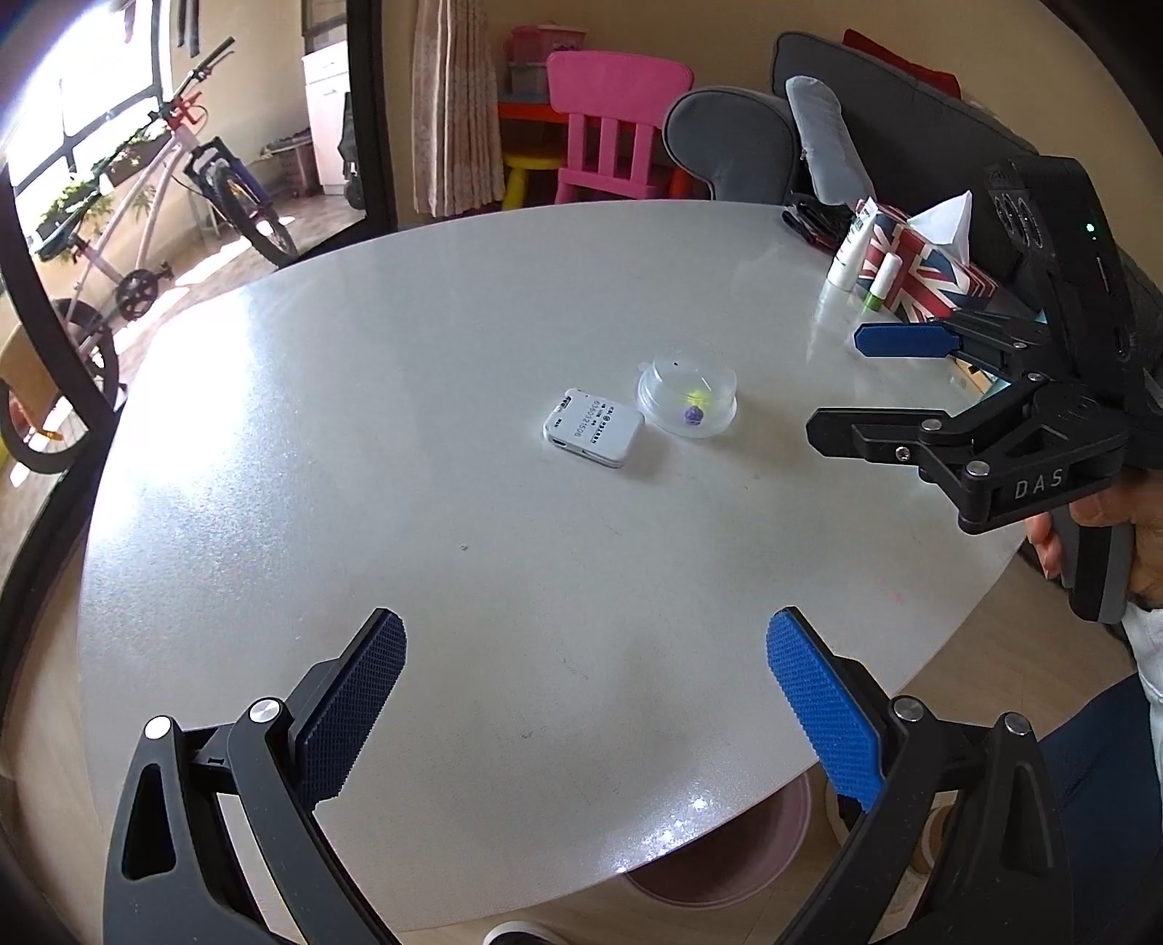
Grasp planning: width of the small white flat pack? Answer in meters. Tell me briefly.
0.046 meters
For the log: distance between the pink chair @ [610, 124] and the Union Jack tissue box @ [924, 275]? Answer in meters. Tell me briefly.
That's roughly 0.907 meters.
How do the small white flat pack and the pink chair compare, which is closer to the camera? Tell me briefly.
Going with the small white flat pack.
